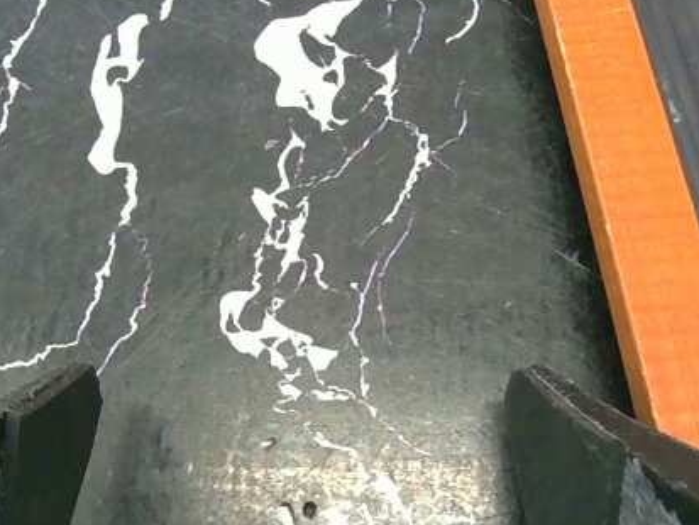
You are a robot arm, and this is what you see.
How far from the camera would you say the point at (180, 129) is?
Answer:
The camera is separated from the point at (180, 129) by 19.9 cm.
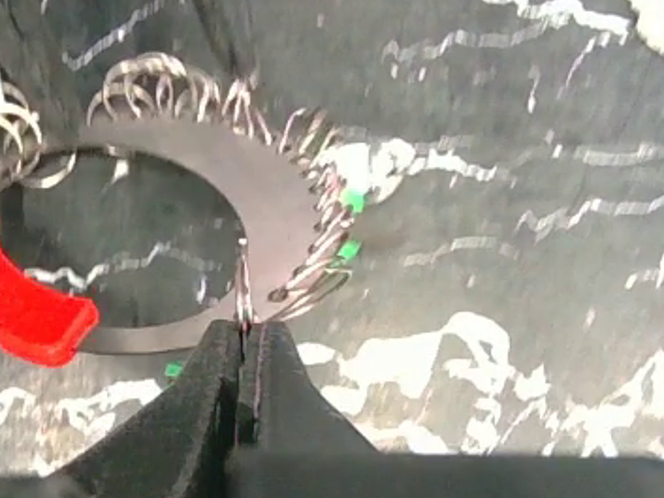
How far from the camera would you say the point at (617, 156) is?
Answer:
The camera is separated from the point at (617, 156) by 27.1 cm.
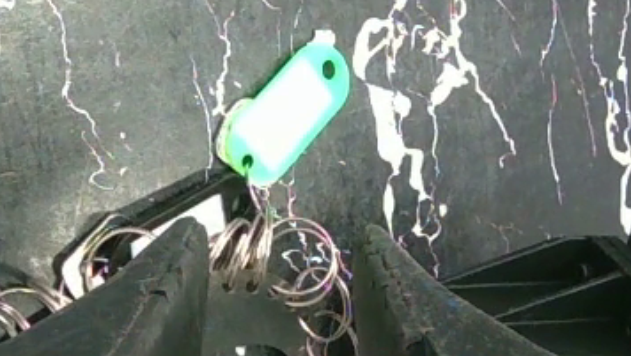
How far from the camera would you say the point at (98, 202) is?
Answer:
The camera is separated from the point at (98, 202) by 19.3 cm.
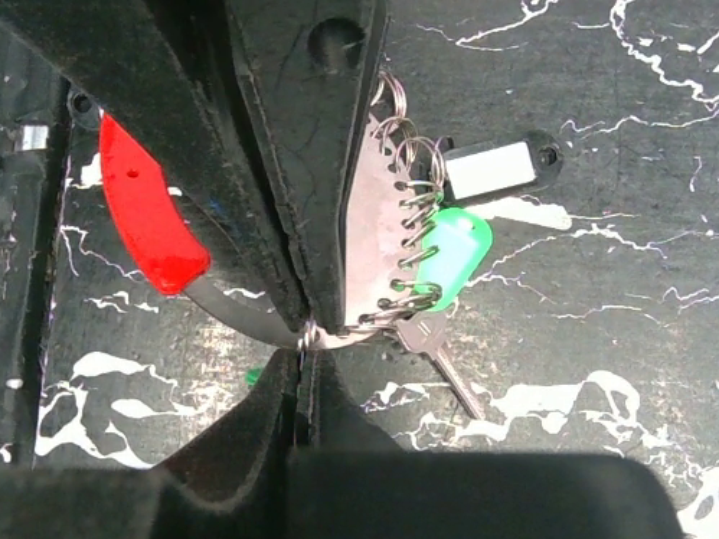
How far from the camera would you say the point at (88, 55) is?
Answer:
The camera is separated from the point at (88, 55) by 8.2 cm.
